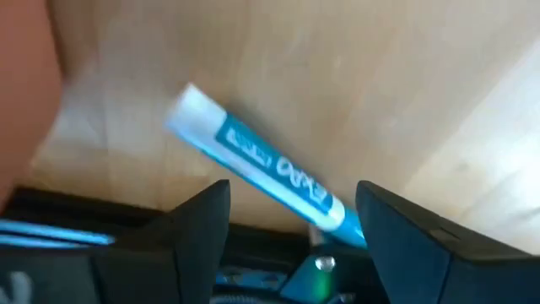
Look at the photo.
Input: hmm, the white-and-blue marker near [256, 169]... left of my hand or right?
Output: Easy: left.
